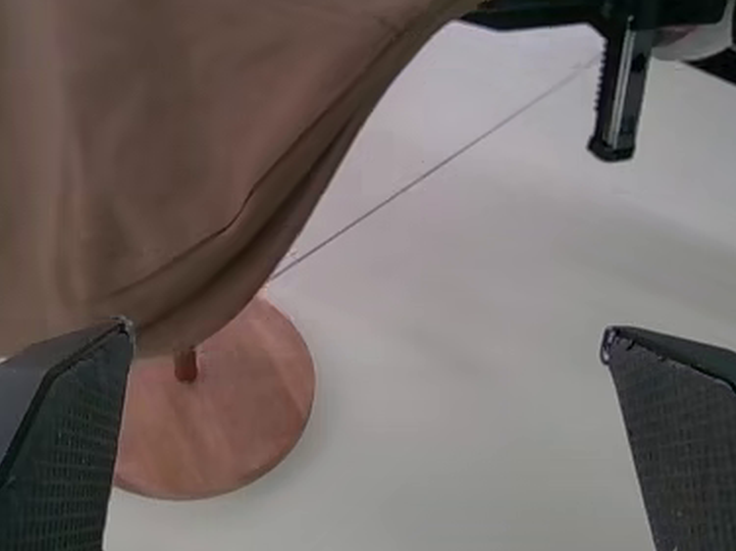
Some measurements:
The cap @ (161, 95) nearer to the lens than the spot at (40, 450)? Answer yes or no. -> No
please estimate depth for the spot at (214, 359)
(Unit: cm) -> Roughly 41.3cm
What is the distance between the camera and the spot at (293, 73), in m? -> Roughly 0.195m
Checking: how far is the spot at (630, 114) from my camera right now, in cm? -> Roughly 24.3cm
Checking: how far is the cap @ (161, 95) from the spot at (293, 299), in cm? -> Roughly 26.6cm
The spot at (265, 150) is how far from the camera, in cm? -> Roughly 19.6cm
